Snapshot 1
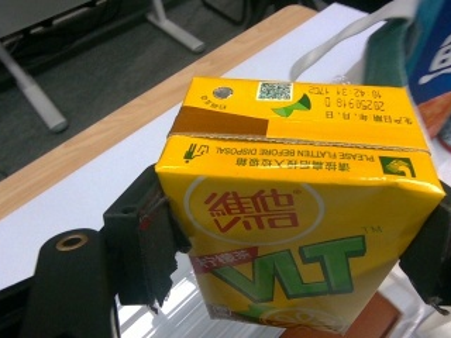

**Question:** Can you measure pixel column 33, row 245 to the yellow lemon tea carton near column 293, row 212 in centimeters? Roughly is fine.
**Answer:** Approx. 33 centimetres

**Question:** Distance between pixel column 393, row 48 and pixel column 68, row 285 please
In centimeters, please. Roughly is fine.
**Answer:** Approx. 20 centimetres

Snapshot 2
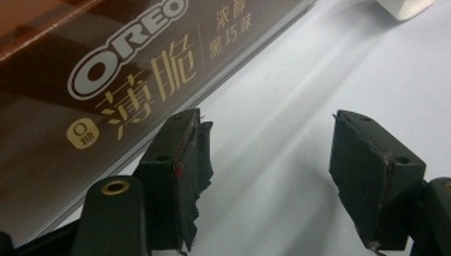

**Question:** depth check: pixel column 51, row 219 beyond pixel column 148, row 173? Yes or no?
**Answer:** Yes

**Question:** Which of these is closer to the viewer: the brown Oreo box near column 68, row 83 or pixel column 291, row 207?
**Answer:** The brown Oreo box near column 68, row 83

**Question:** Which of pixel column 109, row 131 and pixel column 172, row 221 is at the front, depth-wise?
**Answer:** Pixel column 172, row 221

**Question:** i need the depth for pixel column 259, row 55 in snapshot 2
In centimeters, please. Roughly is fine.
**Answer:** Approx. 15 centimetres

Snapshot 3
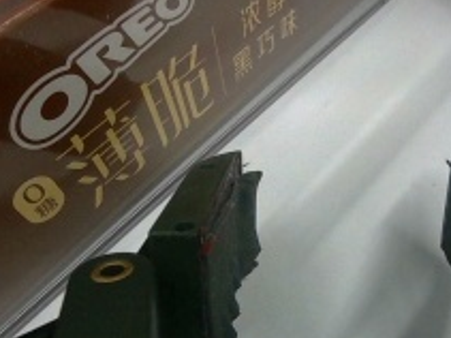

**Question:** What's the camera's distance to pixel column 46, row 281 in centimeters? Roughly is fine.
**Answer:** Approx. 10 centimetres

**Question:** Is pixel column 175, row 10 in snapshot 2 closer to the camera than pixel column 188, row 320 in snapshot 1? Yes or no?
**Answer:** Yes

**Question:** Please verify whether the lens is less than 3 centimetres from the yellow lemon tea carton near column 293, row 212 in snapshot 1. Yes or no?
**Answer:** No

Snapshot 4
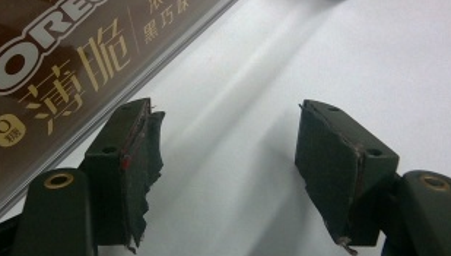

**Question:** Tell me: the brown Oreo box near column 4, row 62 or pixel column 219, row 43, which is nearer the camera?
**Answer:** The brown Oreo box near column 4, row 62

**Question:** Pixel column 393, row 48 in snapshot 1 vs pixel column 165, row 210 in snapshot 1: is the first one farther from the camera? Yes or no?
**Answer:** Yes

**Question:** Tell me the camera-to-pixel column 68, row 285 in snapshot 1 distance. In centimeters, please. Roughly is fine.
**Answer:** Approx. 6 centimetres

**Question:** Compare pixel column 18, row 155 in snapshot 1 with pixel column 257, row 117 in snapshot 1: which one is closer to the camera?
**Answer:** Pixel column 257, row 117 in snapshot 1

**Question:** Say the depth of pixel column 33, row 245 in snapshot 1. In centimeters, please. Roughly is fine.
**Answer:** Approx. 33 centimetres

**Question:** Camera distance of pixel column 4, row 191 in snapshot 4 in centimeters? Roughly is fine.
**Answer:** Approx. 9 centimetres

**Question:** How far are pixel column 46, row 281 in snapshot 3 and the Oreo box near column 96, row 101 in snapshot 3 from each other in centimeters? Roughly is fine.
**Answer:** Approx. 4 centimetres

